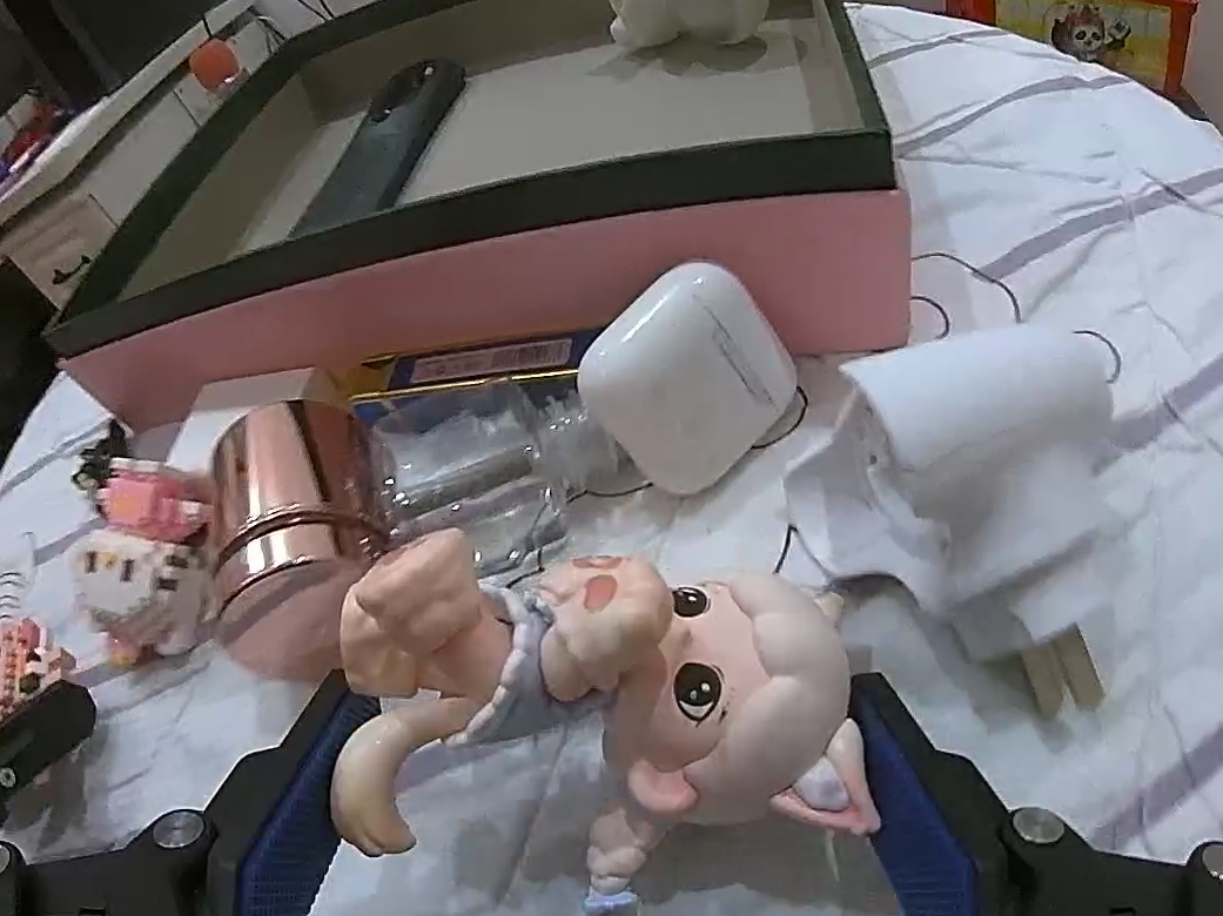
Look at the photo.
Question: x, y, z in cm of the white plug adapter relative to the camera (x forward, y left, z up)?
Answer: (9.7, -6.1, 0.8)

